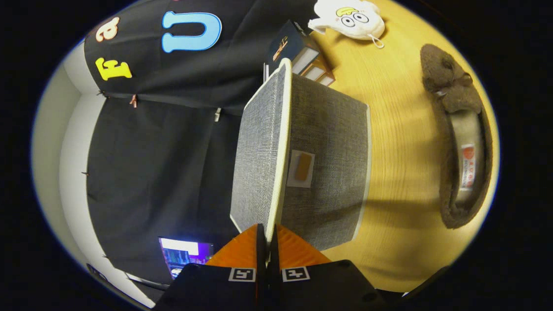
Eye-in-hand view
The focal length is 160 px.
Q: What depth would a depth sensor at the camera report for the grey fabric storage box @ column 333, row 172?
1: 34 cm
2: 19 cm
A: 2
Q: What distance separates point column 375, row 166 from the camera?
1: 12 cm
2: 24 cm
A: 2
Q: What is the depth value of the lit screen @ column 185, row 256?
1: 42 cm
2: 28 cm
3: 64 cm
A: 3
